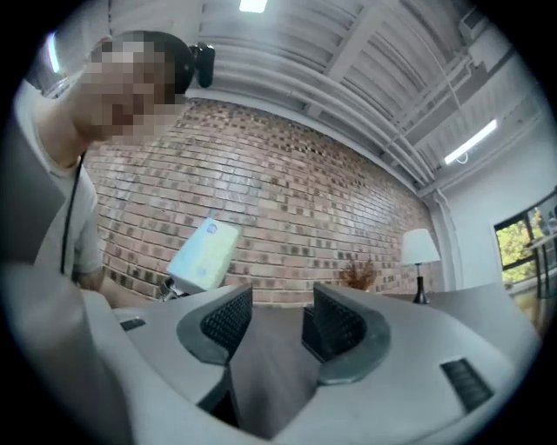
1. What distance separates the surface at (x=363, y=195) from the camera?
About 112.1 centimetres.
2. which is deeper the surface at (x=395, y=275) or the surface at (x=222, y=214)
The surface at (x=395, y=275).
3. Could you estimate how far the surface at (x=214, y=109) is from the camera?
About 93.3 centimetres.
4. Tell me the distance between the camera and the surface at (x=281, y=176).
About 86.9 centimetres.
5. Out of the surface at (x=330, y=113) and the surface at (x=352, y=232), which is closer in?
The surface at (x=352, y=232).
